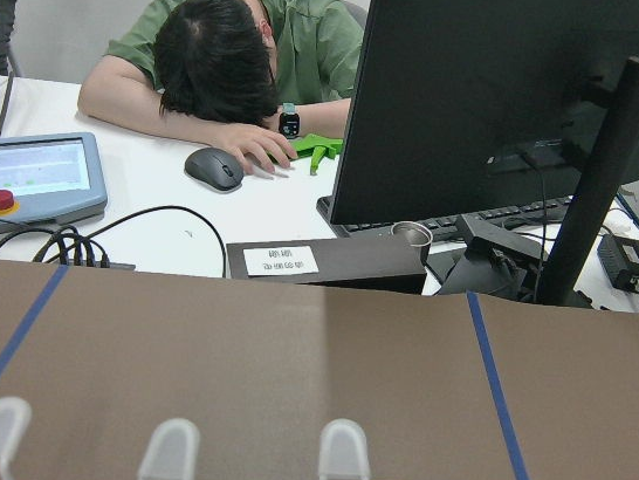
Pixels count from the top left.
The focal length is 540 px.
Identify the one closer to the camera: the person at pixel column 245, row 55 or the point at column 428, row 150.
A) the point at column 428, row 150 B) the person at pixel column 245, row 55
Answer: A) the point at column 428, row 150
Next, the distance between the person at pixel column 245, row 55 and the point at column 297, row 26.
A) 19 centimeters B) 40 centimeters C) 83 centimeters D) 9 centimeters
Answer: A) 19 centimeters
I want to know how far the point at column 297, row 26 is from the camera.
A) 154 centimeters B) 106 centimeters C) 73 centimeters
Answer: B) 106 centimeters
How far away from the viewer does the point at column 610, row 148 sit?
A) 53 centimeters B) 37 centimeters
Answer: A) 53 centimeters
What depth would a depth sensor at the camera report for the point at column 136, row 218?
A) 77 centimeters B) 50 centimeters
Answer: A) 77 centimeters
